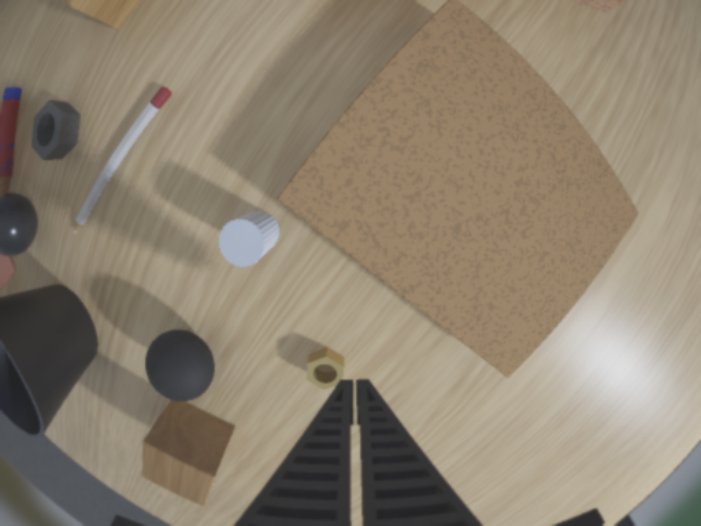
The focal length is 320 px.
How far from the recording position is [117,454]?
0.208 metres

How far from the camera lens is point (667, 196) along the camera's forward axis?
0.468 feet

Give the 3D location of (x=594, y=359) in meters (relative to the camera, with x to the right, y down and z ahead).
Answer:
(0.174, 0.069, 0.176)

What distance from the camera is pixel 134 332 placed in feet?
0.554

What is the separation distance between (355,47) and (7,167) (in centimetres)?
25.0

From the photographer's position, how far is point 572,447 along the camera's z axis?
0.203 meters

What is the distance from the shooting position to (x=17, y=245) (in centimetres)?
12.4

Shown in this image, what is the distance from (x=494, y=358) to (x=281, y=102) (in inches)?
6.37

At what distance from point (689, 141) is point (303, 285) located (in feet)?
0.971

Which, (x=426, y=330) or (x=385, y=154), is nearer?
(x=385, y=154)

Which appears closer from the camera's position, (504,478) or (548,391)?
(548,391)

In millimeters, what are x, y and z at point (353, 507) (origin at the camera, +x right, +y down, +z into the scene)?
(3, 204, 215)

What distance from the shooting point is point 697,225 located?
147mm

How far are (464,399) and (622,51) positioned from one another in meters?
0.248

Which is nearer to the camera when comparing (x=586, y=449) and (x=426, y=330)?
(x=426, y=330)

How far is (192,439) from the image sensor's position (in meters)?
0.159

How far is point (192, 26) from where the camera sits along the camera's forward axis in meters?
0.121
